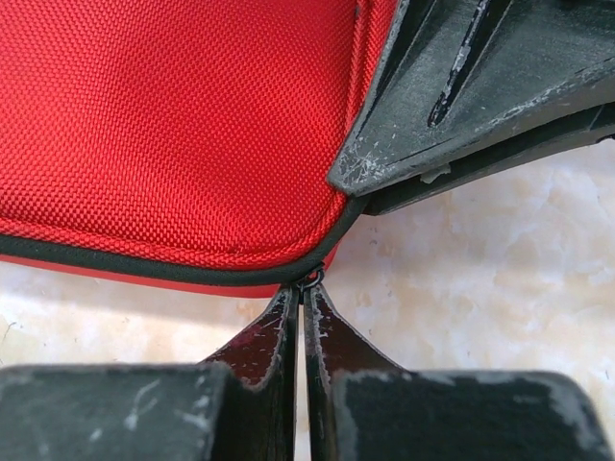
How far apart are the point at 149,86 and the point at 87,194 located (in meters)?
0.040

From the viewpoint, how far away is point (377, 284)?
0.215 meters

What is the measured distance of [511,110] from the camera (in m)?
0.106

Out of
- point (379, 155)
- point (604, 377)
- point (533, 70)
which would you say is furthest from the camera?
point (604, 377)

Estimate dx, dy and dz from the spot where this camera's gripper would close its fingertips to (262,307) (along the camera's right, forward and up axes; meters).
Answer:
(-0.021, 0.062, -0.018)

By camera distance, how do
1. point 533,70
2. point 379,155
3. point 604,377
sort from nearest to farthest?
1. point 533,70
2. point 379,155
3. point 604,377

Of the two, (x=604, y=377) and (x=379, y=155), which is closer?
(x=379, y=155)

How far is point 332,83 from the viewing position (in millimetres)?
146

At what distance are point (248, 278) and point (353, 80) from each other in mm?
78

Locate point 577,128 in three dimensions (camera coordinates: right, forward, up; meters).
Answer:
(0.075, 0.114, 0.029)

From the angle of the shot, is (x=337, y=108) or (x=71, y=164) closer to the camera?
(x=71, y=164)

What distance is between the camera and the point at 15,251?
11.5cm

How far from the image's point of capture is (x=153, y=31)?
0.450ft

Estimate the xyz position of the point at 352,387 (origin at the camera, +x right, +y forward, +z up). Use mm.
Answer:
(4, 35, -13)

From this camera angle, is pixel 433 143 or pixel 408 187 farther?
pixel 408 187

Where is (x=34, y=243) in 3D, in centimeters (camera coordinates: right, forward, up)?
(-7.5, 11.4, -0.4)

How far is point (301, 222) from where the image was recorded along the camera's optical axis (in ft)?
0.419

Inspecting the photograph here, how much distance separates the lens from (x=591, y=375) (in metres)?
0.207

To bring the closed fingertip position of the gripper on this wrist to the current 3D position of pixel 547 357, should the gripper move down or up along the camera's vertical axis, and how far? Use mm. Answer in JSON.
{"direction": "down", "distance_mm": 44}

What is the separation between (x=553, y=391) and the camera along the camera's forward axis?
3.4cm

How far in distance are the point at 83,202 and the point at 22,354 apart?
0.133 m

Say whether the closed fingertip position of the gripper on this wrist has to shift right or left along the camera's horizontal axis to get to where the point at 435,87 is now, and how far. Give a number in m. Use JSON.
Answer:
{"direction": "right", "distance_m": 0.039}

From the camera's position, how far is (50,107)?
125 mm

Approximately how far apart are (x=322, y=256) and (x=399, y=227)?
105 millimetres

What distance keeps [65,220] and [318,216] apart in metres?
0.072

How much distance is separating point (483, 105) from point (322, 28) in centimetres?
7.1

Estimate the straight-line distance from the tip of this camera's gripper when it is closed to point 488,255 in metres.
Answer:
0.122
